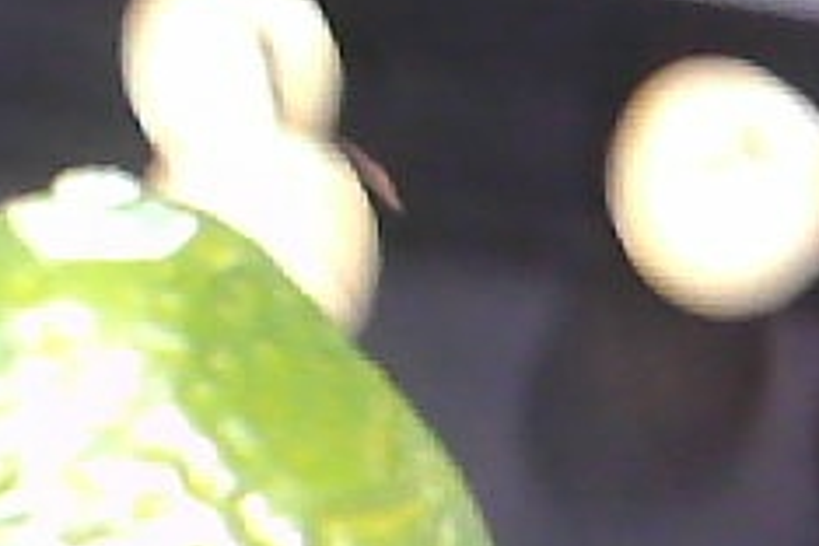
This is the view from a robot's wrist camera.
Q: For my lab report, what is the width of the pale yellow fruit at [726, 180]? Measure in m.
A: Looks like 0.095 m.
